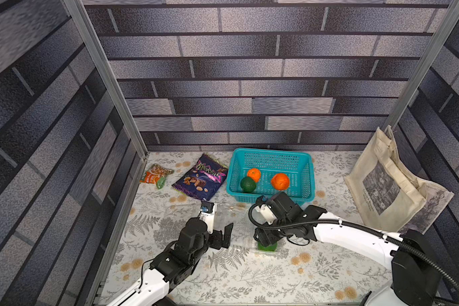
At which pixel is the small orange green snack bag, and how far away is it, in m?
(157, 174), 1.091 m
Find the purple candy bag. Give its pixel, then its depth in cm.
(202, 180), 105.5 cm
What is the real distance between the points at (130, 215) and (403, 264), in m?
0.96
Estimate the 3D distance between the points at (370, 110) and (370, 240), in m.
0.80
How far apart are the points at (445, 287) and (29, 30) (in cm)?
145.6
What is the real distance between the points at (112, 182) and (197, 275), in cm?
51.9
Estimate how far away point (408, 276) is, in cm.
43.2
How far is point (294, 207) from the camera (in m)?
0.67
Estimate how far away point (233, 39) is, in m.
0.87
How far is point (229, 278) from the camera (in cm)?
84.9
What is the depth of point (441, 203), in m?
0.73
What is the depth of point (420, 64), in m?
0.91
